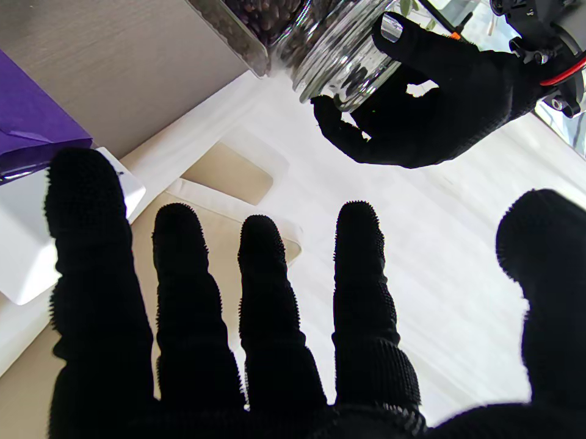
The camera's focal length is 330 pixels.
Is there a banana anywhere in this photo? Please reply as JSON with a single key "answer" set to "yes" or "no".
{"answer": "no"}
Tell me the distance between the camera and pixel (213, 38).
388 mm
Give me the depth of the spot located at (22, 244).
119 mm
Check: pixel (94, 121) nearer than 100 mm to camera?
No
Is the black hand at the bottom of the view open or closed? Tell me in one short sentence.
It is open, with its fingers spread out.
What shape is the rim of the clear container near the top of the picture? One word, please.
Round
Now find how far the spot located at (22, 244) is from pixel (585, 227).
167 mm
